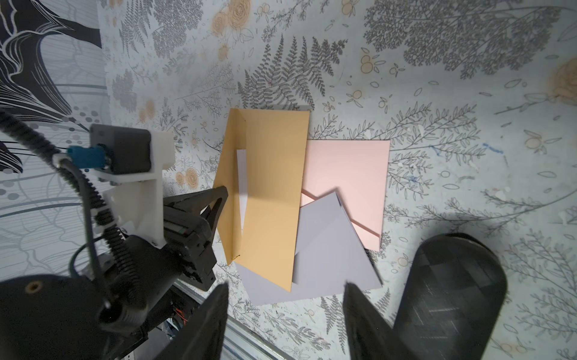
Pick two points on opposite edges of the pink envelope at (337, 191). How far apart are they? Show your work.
True size ≈ 9.4 cm
Edge pixels: (302, 188), (384, 196)
Size in pixels = √((384 - 302)² + (196 - 188)²) = 82 px
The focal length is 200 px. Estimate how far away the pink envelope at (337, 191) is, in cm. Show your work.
Distance = focal length × true size / size in pixels = 200 × 9.4 / 82 = 22.9 cm
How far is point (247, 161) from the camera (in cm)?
29.0
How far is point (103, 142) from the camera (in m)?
0.147
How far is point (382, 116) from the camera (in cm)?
20.1
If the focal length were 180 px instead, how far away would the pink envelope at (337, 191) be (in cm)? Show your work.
Distance = focal length × true size / size in pixels = 180 × 9.4 / 82 = 20.6 cm
